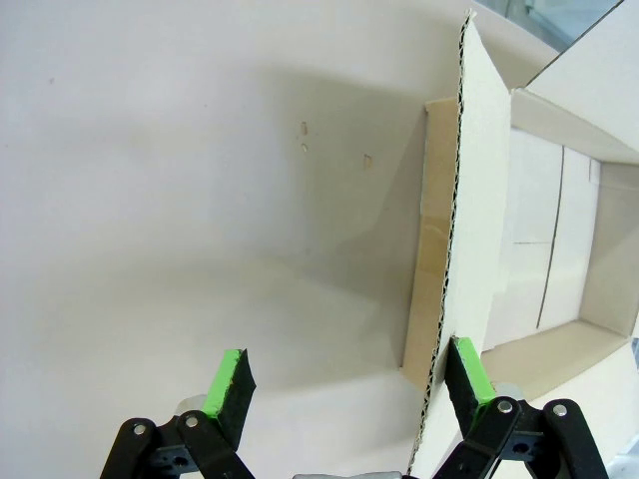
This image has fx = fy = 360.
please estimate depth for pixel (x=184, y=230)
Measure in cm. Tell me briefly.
From where the picture was taken, pixel (x=184, y=230) is about 24.3 cm away.
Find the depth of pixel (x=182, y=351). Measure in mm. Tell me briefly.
Pixel (x=182, y=351) lies at roughly 258 mm from the camera.
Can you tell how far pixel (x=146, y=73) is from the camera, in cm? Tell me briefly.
The depth of pixel (x=146, y=73) is 21.1 cm.
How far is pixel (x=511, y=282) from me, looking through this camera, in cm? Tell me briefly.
Pixel (x=511, y=282) appears at a camera distance of 37.5 cm.
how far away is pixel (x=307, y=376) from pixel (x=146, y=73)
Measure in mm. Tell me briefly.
In the real scene, pixel (x=146, y=73) and pixel (x=307, y=376) are separated by 273 mm, point to point.
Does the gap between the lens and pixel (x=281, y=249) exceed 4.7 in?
yes
